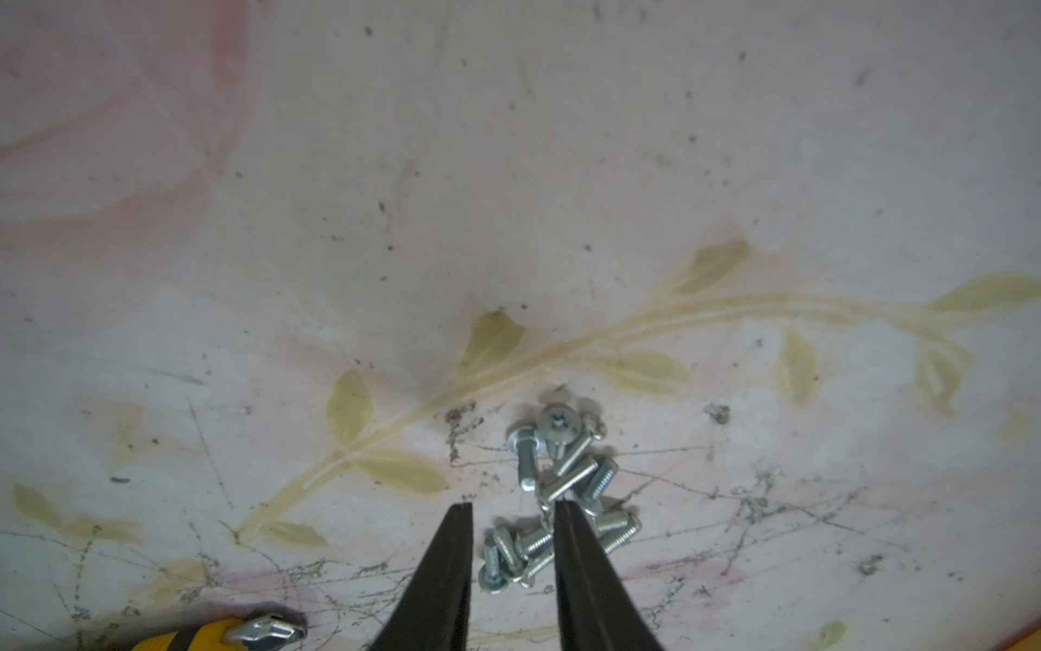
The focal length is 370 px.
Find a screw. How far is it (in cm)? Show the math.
Pixel: (526, 444)
Opposite edges: (520, 426), (537, 482)
Size in the image = √((537 - 520)² + (482 - 426)²) = 59 px
True size ≈ 1.8 cm
Distance from the camera = focal length × true size / size in the image = 370 × 1.8 / 59 = 11.3 cm
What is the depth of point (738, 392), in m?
0.11
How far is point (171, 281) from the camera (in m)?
0.09
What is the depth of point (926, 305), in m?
0.10
